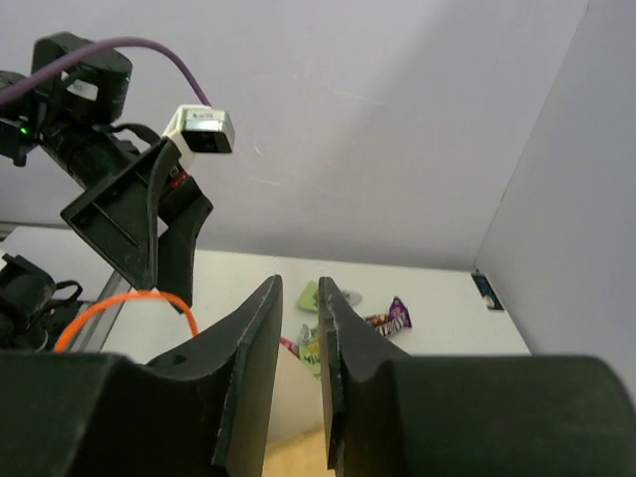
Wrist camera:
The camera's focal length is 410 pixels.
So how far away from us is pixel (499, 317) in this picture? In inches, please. 30.3 in
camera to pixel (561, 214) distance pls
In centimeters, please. 67.1 cm
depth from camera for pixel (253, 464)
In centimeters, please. 8.5 cm
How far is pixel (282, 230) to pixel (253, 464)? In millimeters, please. 774 mm
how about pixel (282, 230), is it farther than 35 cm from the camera Yep
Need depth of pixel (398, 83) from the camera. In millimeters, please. 693 mm
